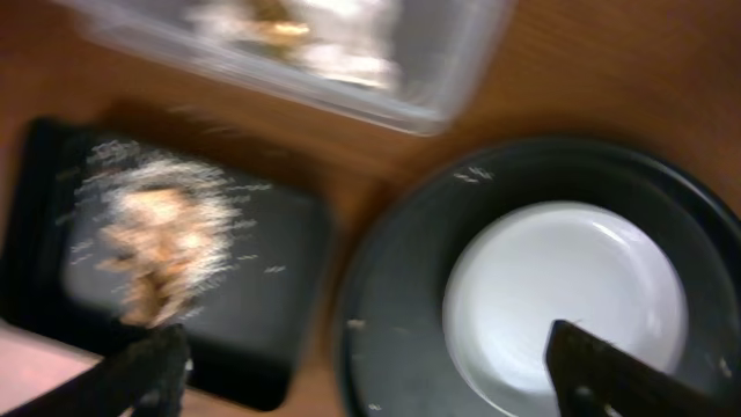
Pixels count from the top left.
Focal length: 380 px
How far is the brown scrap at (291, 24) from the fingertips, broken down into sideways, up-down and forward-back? 6 cm to the left, 7 cm up and 25 cm forward
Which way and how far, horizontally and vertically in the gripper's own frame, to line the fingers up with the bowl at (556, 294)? 16 cm to the right and 13 cm down
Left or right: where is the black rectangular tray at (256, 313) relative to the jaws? left
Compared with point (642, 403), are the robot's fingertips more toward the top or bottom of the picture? top
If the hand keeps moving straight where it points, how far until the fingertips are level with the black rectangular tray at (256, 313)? approx. 19 cm
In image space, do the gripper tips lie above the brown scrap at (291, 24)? no
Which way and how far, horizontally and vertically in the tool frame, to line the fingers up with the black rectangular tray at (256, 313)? 10 cm to the left and 16 cm down
